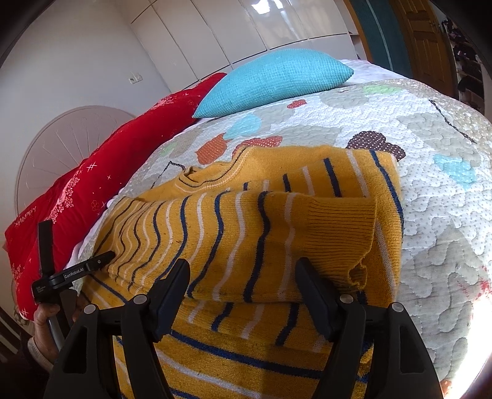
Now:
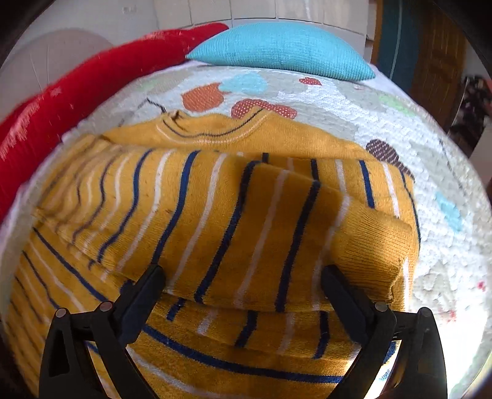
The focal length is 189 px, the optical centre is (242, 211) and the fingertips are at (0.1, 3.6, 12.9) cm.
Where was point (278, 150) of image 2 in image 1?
[260, 176]
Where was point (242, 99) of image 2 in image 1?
[240, 142]
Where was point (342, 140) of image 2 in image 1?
[312, 148]
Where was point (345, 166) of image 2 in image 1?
[311, 169]
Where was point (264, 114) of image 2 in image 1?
[247, 151]
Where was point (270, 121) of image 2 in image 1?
[251, 155]
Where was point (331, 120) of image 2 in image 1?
[315, 132]
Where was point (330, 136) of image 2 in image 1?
[302, 149]
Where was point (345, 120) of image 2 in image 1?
[329, 127]
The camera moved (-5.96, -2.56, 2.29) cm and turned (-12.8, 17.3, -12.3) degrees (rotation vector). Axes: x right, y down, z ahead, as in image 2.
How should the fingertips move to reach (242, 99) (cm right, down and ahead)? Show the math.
Match in image 1: (240, 142)
Lens distortion: large, but it mostly cancels out here
With the camera's turn undone = (240, 142) rotated by (12.8, -17.3, 12.3) degrees = (200, 80)
Parallax in x = 200 - 242 = -42 px
Pixels from centre = 200 - 242 = -42 px
Depth = (focal length * move right - pixels from centre * move ahead) / parallax = (189 * (-5.96) - (-42) * 2.29) / (-42) = (-1126.44 - (-96.18)) / (-42) = -1030.26 / (-42) = 24.5 cm
Right of the camera ≈ 0.0 cm
Down from the camera ≈ -16.5 cm
Offset = (right, down, depth) - fingertips = (0.0, -16.5, 24.5) - (0.1, 3.6, 12.9) = (-0.1, -20.1, 11.6) cm
If I closed now, would that point be between the fingertips? no
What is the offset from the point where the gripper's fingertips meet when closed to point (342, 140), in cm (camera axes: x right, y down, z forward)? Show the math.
Match in image 1: (312, 148)
Lens distortion: too large to triangulate
Depth ≈ 15.0 cm
Right of the camera ≈ 9.3 cm
Down from the camera ≈ -6.6 cm
Offset = (right, down, depth) - fingertips = (9.3, -6.6, 15.0) - (0.1, 3.6, 12.9) = (9.2, -10.2, 2.1) cm
If I closed now, would that point be between the fingertips? no
